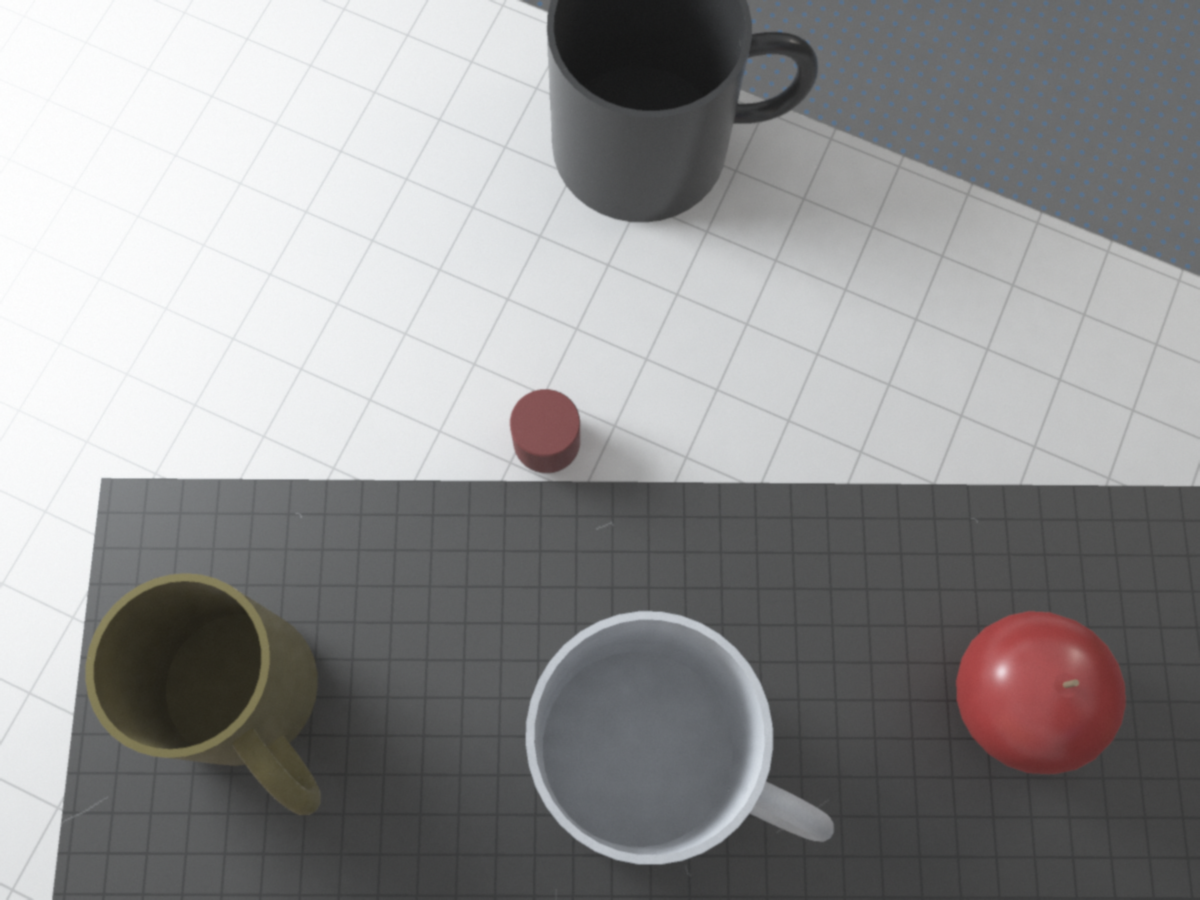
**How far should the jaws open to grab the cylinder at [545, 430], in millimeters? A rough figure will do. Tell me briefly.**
The cylinder at [545, 430] has a width of 32 millimetres.

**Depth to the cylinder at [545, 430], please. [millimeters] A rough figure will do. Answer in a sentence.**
The cylinder at [545, 430] lies at roughly 569 millimetres from the camera.

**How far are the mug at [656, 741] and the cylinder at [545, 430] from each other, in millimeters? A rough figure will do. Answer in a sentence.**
From the mug at [656, 741] to the cylinder at [545, 430] it is 147 millimetres.

